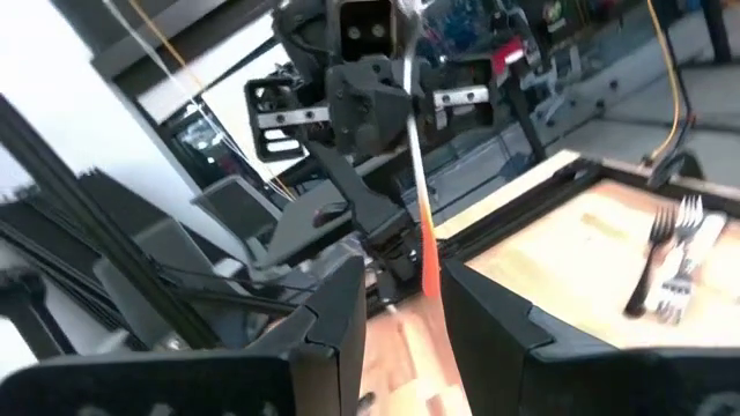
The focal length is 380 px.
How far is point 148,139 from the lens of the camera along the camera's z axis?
3.19 m

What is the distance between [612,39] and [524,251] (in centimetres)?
377.0

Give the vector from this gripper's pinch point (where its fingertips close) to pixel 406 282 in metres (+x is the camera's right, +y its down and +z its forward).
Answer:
(0.040, 0.111, 0.540)

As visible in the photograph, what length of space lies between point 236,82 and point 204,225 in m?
1.27

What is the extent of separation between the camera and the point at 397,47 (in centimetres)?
28.7

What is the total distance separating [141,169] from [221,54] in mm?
1180

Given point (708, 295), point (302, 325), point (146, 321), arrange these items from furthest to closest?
point (146, 321)
point (708, 295)
point (302, 325)

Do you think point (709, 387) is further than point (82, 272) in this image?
No

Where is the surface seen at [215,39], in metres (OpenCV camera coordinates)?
(-1.340, -1.390, 3.080)

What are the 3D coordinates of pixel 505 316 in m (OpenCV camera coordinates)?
(0.024, 0.020, 0.070)

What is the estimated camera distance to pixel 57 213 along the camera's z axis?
249.3 cm

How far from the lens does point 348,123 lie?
25.5 centimetres

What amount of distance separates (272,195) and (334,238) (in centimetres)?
229.8

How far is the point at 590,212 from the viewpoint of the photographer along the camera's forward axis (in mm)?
571

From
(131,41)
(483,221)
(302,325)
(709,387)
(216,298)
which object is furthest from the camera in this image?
(131,41)

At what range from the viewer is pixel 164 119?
3.33 m

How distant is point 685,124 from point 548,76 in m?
1.32

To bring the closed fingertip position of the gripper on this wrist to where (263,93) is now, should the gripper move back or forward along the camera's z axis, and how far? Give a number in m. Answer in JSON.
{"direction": "forward", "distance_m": 0.156}

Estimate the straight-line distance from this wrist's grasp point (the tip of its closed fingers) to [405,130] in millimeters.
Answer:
132

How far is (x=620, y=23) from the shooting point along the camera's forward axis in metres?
2.04

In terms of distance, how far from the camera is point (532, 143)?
2.67 metres

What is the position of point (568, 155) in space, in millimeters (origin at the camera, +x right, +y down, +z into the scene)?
(393, -107, 768)

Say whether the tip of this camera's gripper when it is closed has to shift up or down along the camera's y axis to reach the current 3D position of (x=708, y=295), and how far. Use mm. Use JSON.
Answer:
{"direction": "down", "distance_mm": 68}

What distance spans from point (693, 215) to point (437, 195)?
2.83 metres

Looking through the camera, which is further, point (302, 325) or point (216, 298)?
point (216, 298)

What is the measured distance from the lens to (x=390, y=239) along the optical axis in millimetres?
628
